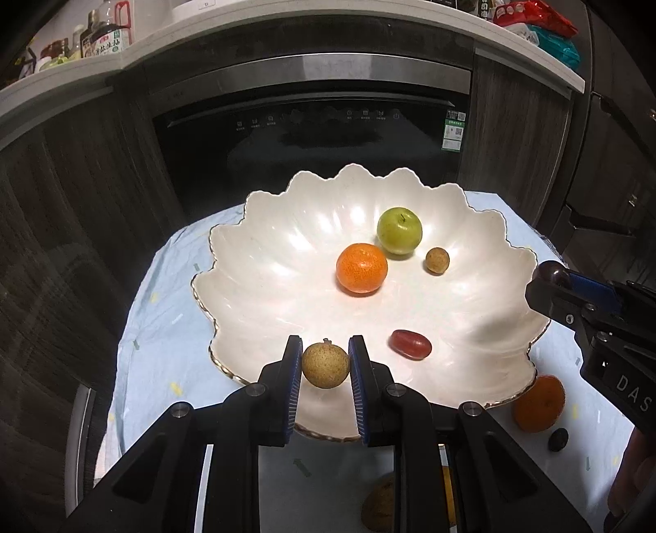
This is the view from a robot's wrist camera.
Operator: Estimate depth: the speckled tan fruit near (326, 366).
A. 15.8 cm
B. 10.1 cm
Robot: B
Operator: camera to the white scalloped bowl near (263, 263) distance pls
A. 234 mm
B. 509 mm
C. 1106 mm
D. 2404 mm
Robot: A
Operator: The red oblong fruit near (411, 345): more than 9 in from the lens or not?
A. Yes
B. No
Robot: B
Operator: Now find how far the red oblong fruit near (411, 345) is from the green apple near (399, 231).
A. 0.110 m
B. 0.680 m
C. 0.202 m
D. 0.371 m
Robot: A
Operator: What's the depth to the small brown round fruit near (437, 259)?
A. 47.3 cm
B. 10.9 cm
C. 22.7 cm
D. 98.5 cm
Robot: C
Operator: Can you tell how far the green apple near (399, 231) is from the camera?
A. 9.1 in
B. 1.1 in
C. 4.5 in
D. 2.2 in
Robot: A
